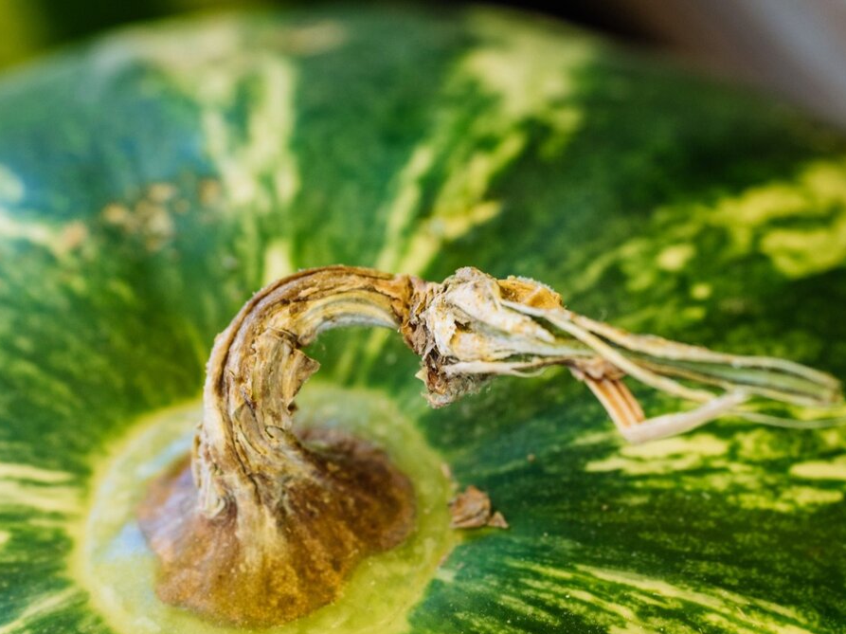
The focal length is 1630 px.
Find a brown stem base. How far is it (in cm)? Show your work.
Pixel: (304, 528)
Opposite edges: (158, 575), (413, 491)
Size in pixels = sqrt((413 - 158)^2 + (575 - 491)^2) = 268 px
True size ≈ 2.8 cm
Depth = focal length * true size / size in pixels = 1630 * 2.8 / 268 = 17.0 cm
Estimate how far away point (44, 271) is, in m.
0.200
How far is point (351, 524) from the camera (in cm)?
17.2
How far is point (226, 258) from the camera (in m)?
0.201
